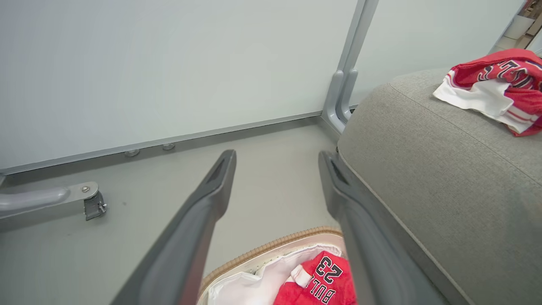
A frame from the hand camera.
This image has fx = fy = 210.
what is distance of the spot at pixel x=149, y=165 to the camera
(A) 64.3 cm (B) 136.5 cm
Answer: A
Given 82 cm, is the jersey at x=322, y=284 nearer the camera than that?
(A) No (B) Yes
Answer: B
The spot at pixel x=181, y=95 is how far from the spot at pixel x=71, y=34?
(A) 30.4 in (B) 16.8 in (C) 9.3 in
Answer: C
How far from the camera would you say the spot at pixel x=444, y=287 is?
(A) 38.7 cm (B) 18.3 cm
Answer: A
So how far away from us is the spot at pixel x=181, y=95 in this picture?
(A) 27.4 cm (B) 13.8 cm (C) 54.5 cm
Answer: C
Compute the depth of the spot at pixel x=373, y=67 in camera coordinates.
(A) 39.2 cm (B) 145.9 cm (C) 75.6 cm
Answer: C
